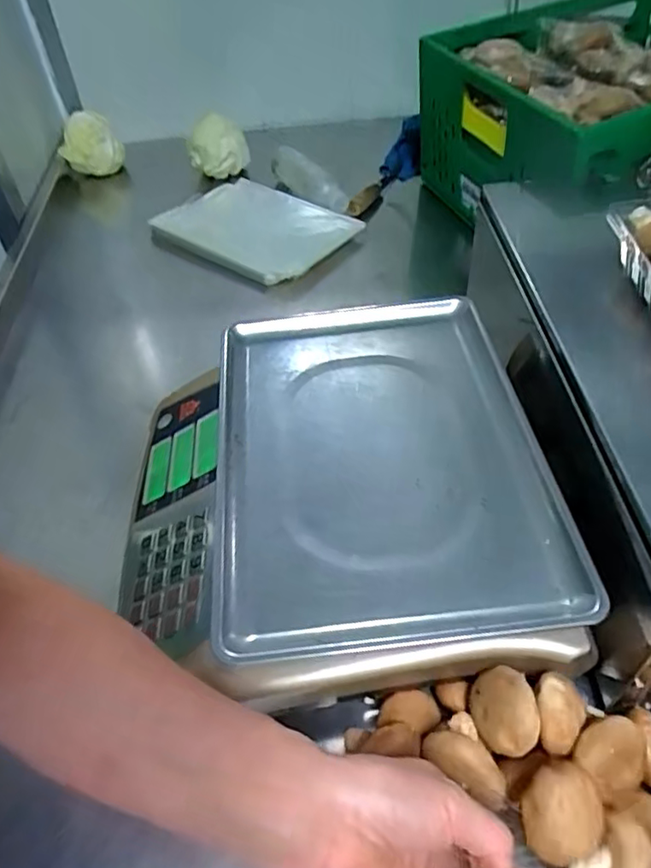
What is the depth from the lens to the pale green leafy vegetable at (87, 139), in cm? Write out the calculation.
Edge pixels: (91, 111), (91, 176)
Physical span parallel to the image plane ≈ 10.3 cm
Span in pixels = 176 - 111 = 65 px
Focal length ≈ 600 px
Depth = focal length * physical span / span in pixels = 600 * 10.3 / 65 = 95.1 cm
